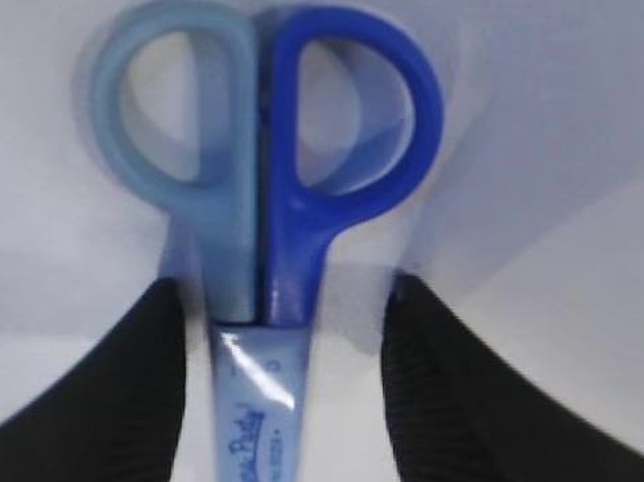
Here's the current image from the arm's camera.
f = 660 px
- Measure how far the blue scissors at x=264, y=198 is from the gripper's fingertips. I need it in cm.
- It measures 2.5 centimeters.
